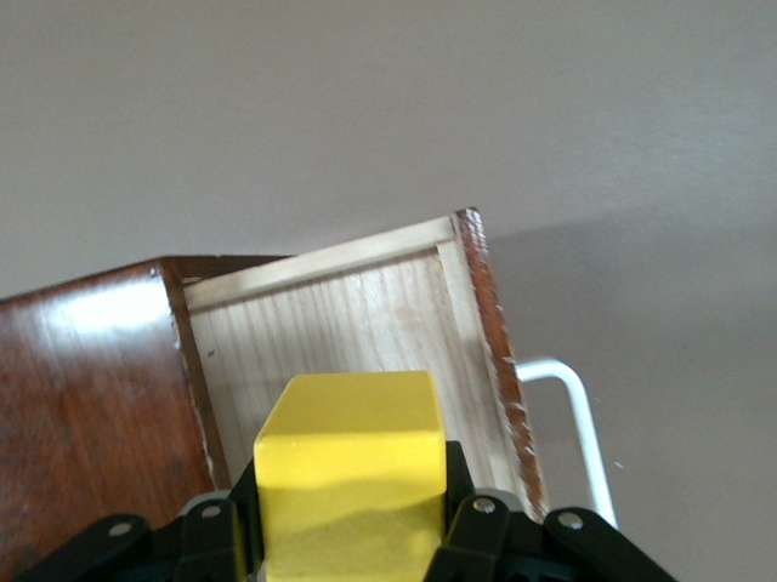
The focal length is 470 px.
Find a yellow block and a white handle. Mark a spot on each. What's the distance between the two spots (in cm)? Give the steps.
Yellow block: pixel (349, 448), depth ≈ 12.2 cm
White handle: pixel (529, 370), depth ≈ 23.5 cm
Gap across the image ≈ 8.0 cm
Depth gap = 23.5 - 12.2 = 11.3 cm
Distance = √(gap across the image² + depth gap²) = √(8.0² + 11.3²) = 13.8 cm
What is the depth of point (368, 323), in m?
0.22
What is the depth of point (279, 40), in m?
0.39
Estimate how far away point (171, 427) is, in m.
0.19
